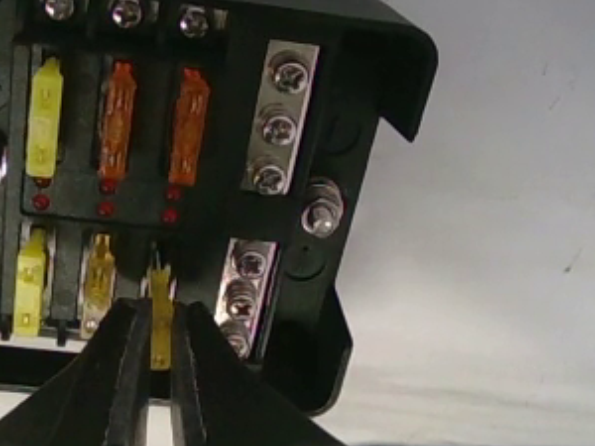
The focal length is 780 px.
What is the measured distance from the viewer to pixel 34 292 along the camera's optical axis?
14.7 cm

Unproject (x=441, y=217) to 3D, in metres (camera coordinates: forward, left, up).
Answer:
(0.192, -0.033, 0.001)

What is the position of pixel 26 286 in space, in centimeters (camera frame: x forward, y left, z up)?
(14.6, 5.3, -1.2)

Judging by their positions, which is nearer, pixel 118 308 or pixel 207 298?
pixel 118 308

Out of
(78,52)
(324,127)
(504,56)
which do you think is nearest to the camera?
(78,52)

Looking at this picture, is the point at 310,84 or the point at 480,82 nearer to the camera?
the point at 310,84

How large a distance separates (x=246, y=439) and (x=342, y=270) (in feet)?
0.38

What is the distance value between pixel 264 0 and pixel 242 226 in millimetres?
43

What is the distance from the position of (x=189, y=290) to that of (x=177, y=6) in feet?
0.18

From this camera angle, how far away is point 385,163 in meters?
0.18

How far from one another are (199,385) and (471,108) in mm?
107

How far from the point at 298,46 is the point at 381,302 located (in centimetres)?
8.4

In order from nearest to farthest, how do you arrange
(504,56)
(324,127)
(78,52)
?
(78,52) < (324,127) < (504,56)

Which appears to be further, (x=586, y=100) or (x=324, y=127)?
(x=586, y=100)

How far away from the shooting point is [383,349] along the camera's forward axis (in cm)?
20.8

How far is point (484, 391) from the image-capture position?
0.723 feet

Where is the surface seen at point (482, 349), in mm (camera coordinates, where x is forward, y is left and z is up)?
(213, -48, -33)

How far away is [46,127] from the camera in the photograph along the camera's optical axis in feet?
0.43

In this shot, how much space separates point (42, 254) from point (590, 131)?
125 millimetres

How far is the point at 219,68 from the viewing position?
0.14 m

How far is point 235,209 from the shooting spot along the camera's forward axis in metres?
0.15

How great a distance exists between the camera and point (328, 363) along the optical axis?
0.541ft

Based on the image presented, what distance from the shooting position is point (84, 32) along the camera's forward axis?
5.16 inches
